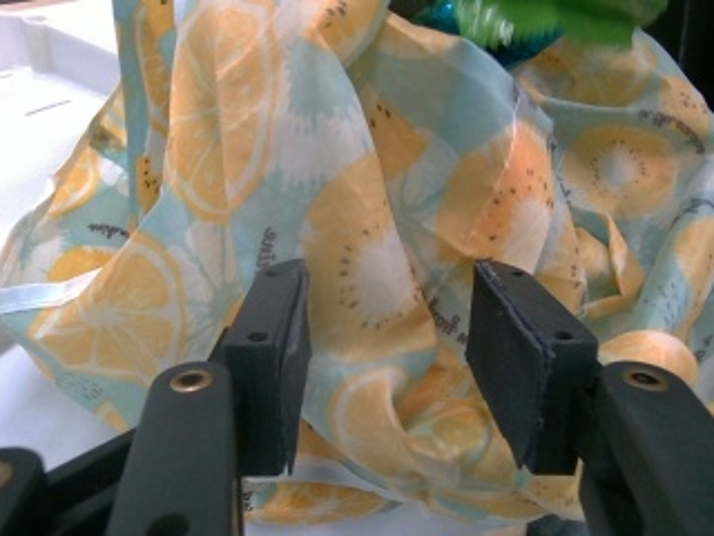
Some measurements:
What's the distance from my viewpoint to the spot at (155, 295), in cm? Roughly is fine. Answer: 11
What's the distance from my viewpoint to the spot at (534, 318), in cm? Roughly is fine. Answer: 8
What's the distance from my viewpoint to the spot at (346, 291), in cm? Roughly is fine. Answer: 10
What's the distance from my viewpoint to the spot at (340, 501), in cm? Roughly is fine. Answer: 15
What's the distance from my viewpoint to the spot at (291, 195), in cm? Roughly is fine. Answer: 10
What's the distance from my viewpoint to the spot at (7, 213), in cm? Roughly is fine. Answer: 24
